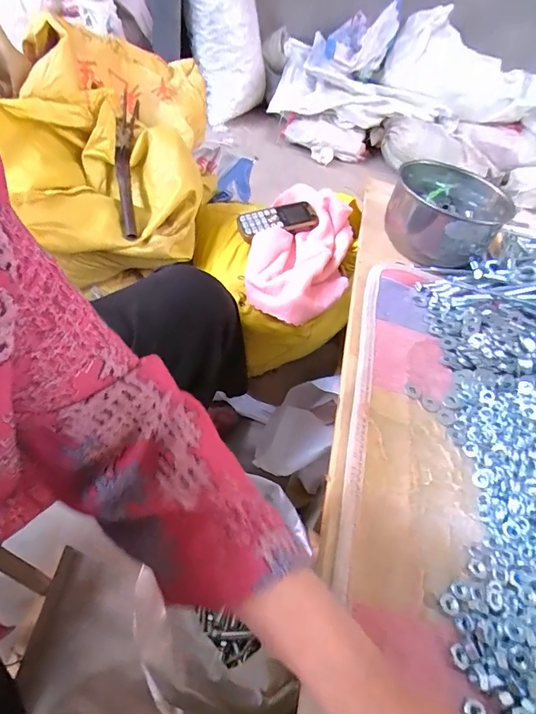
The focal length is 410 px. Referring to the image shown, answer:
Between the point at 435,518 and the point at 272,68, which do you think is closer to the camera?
the point at 435,518

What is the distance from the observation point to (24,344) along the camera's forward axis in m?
0.20

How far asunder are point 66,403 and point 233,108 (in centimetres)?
186.1

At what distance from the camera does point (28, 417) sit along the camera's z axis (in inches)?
8.98

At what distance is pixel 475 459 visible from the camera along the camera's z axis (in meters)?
0.39

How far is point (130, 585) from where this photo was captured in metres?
0.70

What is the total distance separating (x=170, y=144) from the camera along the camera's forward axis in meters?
0.58

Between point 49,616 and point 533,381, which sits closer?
point 533,381

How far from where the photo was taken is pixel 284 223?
65.3cm

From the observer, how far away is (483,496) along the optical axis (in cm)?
36.0

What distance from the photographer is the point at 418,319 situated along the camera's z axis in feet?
1.67

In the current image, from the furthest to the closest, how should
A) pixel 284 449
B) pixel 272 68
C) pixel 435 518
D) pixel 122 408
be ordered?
1. pixel 272 68
2. pixel 284 449
3. pixel 435 518
4. pixel 122 408

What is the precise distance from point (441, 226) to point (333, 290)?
165 mm

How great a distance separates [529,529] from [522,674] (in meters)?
0.11

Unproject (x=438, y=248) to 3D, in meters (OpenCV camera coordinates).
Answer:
(0.234, -0.148, 0.560)

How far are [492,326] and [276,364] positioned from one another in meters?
0.32

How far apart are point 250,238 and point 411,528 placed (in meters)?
0.47

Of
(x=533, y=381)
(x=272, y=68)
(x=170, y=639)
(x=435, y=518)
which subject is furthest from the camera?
(x=272, y=68)

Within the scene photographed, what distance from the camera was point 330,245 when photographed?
64.0cm

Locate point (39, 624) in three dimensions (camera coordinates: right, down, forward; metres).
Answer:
(-0.356, 0.418, 0.638)

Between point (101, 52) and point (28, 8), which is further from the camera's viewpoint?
point (28, 8)

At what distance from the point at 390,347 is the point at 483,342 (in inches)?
4.51

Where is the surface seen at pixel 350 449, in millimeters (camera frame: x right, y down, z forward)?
(75, 84, 372)
